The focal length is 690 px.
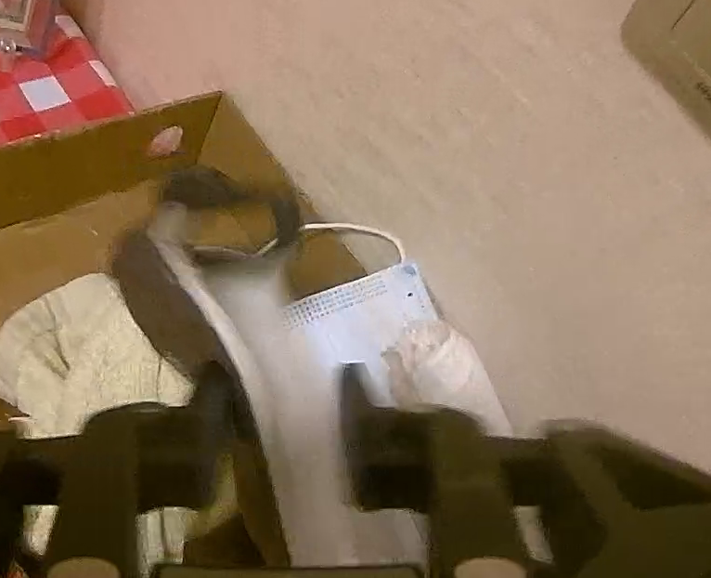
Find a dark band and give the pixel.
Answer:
(171, 296)

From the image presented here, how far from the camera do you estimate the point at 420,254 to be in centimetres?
32.3

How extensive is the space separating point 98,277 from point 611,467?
28.1 centimetres

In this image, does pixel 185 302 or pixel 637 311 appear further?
pixel 637 311

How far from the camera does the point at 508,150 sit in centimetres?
27.0

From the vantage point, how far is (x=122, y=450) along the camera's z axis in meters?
0.087

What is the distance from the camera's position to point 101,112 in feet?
1.345

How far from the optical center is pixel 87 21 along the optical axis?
0.453 metres

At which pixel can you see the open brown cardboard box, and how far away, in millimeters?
[0, 216], 325 millimeters

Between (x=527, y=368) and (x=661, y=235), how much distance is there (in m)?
0.093

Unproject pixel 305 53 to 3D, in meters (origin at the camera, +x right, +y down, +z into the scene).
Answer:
(-0.023, -0.115, 0.325)

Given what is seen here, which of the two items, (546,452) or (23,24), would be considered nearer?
(546,452)

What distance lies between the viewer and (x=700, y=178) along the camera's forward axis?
219 mm

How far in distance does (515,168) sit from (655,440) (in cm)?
12.9

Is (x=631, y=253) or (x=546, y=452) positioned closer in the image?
(x=546, y=452)

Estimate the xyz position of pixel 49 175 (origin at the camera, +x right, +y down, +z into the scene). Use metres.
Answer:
(-0.156, -0.056, 0.327)

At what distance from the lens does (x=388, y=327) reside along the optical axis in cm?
31.3

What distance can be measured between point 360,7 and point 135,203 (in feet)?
0.575

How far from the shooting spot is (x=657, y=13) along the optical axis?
202 millimetres
